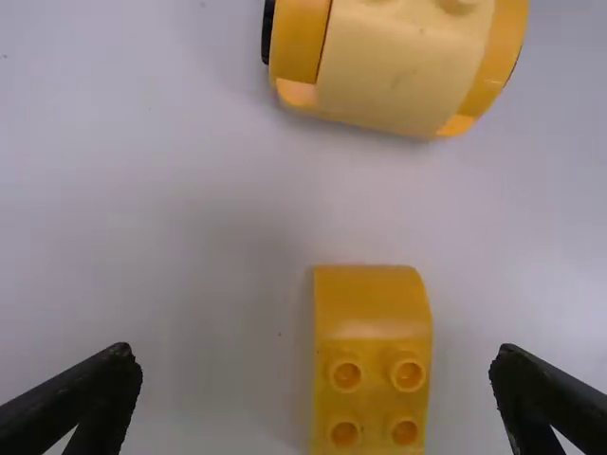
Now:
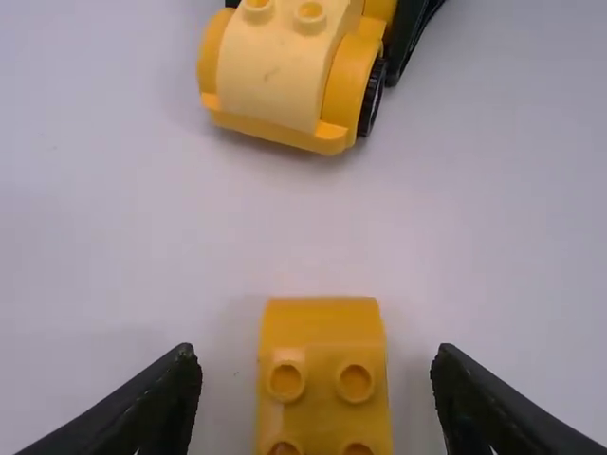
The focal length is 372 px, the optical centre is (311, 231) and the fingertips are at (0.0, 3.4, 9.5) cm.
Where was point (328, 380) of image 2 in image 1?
[383, 370]
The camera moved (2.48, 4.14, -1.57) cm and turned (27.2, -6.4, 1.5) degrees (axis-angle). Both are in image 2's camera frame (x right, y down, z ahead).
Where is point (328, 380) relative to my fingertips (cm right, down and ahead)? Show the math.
Match in image 1: (383, 370)
Lens distortion: small
With the camera's turn undone = (383, 370) rotated by (-27.2, 6.4, -1.5) degrees = (475, 648)
Shift in y = 648 − 380 = 268 px
Pixels from centre = 648 − 231 = 417 px
Depth = (focal length × move down − pixels from centre × move ahead) ÷ shift = (372 × 4.14 − 417 × (-1.57)) ÷ 268 = (1540.08 − (-654.69)) ÷ 268 = 2194.77 ÷ 268 = 8.2 cm
Right of the camera = (x − centre x) × depth ÷ focal length = (328 − 311) × 8.2 ÷ 372 = 0.4 cm
Down from the camera = (y − centre y) × depth ÷ focal length = (380 − 231) × 8.2 ÷ 372 = 3.3 cm
Offset = (right, down, depth) − fingertips = (0.4, 3.3, 8.2) − (0.0, 3.4, 9.5) = (0.4, -0.1, -1.3) cm
Is that point where the fingertips would close? yes
